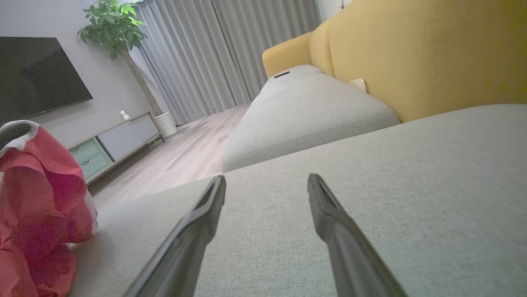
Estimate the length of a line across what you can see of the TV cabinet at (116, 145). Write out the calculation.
True size ≈ 37.0 cm
Edges: (107, 129), (124, 159)
Apparent size = √((124 − 107)² + (159 − 129)²) = 34 px
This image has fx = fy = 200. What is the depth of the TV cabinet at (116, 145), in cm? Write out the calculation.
Distance from the camera = focal length × true size ÷ apparent size = 200 × 37.0 ÷ 34 = 217.6 cm
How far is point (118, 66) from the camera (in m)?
2.983
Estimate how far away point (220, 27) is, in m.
3.244
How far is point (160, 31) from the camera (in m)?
3.343
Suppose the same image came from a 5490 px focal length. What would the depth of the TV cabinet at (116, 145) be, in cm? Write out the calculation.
Distance from the camera = focal length × true size ÷ apparent size = 5490 × 37.0 ÷ 34 = 5974.4 cm
